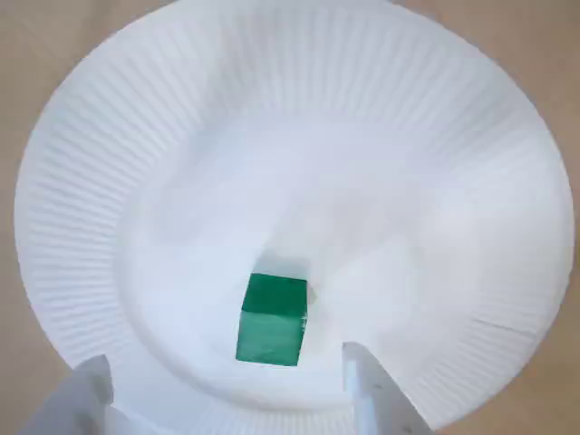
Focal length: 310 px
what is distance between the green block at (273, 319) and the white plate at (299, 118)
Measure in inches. 2.6 in
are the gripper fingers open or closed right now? The fingers are open, with a gap between them.
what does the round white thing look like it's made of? It looks like paper, with a crimped rim.
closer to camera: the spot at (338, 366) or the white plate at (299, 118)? the white plate at (299, 118)
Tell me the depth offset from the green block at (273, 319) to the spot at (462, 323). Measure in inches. 1.1 in
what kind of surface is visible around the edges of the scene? a plain tan or light brown surface
